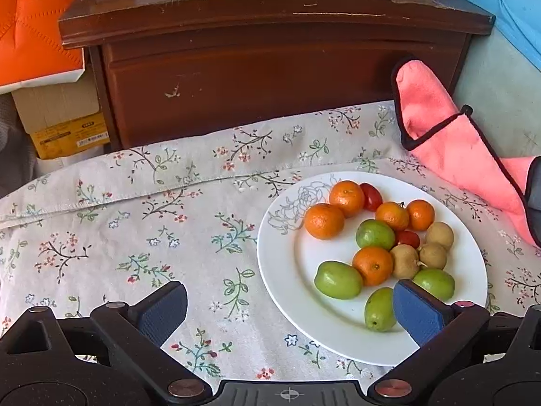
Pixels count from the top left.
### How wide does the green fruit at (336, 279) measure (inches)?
1.4in

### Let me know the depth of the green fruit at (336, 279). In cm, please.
Somewhere near 24.9cm.

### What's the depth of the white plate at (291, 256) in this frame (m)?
About 0.281m.

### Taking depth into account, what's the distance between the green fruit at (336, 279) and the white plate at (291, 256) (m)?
They're about 0.047m apart.

